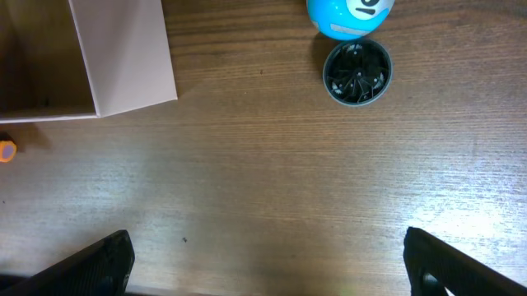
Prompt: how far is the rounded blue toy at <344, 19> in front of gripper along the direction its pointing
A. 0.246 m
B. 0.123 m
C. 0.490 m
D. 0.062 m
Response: B

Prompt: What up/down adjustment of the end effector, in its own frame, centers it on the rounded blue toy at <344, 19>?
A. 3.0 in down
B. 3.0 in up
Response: B

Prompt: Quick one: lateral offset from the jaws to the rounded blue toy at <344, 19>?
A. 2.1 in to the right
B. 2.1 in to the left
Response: A

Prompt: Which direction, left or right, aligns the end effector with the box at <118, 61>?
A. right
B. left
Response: B

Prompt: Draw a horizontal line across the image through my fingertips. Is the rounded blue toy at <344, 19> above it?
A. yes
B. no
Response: A

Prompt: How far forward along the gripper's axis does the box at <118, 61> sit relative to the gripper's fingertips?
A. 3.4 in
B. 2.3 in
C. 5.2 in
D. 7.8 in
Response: C

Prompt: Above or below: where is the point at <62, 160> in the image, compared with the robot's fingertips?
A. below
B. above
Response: B

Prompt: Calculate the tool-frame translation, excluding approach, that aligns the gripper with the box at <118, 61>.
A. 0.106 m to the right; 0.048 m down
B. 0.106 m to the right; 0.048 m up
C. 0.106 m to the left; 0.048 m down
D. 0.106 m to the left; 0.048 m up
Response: D

